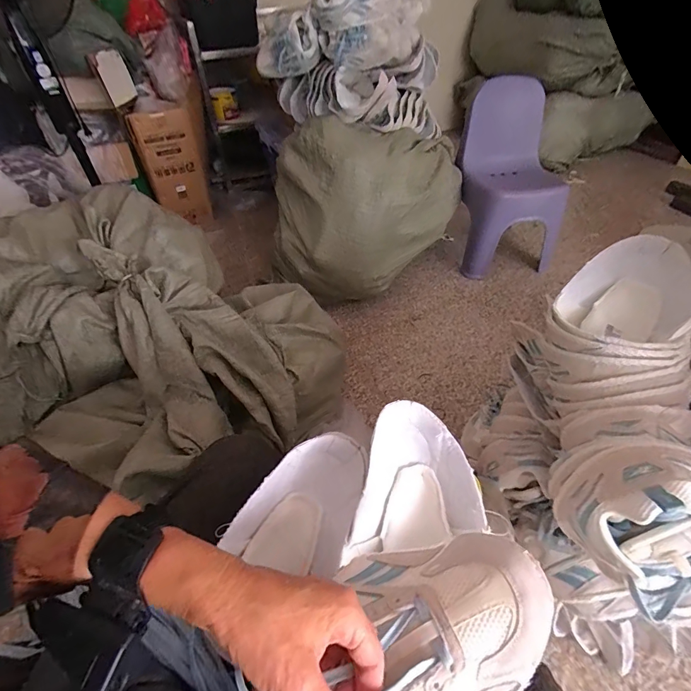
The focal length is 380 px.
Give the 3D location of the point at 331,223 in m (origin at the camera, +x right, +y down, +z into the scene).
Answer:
(-0.040, -0.358, 1.110)

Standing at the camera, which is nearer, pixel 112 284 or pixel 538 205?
pixel 112 284

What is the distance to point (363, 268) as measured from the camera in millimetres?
1175

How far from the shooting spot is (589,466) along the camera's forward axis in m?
0.41

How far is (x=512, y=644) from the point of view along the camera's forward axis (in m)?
0.27

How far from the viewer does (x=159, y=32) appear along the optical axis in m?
1.18

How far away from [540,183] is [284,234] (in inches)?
37.66

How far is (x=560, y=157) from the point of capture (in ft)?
6.27

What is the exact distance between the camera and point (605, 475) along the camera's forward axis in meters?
0.39

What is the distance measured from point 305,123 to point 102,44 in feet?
2.70

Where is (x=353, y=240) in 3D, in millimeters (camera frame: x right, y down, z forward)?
(23, -306, 1103)

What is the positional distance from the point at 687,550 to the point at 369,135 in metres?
1.10

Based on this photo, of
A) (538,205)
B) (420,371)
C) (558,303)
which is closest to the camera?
(558,303)

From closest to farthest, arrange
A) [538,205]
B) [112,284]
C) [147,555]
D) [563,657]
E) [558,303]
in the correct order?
[147,555]
[558,303]
[563,657]
[112,284]
[538,205]

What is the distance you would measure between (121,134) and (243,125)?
423mm

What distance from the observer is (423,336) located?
122.6cm

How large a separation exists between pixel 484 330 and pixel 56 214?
4.121ft

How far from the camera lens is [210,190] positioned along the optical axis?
63.78 inches

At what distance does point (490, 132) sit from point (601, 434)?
1.20 meters

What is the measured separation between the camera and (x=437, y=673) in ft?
0.88

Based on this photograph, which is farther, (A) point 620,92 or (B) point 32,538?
(A) point 620,92

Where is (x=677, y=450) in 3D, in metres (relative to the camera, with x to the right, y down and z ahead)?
(0.338, 0.107, 0.385)

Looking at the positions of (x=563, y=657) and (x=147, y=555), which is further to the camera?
(x=563, y=657)
